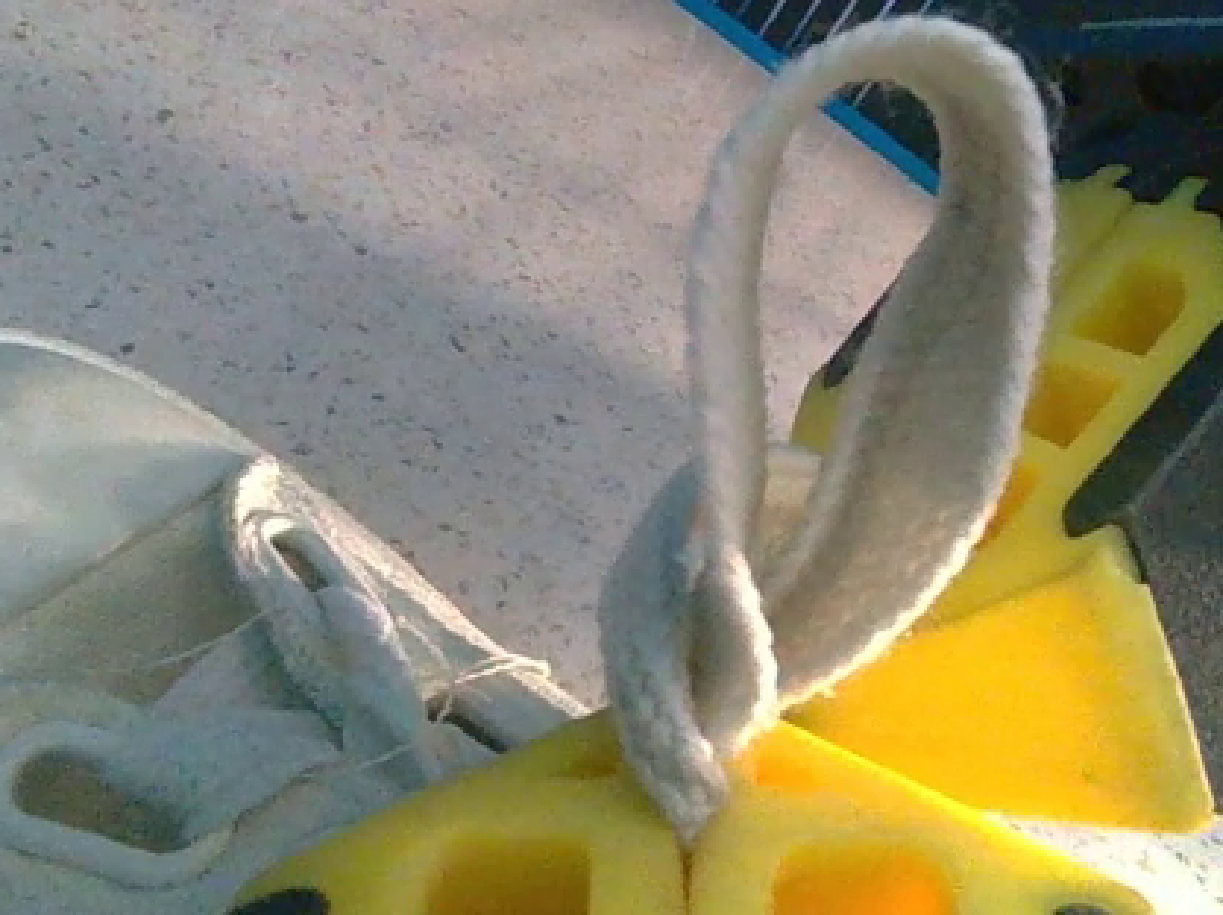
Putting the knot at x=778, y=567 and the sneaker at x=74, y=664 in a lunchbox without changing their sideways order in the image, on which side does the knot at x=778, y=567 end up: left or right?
right
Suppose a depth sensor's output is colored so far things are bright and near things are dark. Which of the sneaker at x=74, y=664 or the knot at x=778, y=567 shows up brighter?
the sneaker
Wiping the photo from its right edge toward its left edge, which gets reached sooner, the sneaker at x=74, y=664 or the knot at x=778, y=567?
the knot
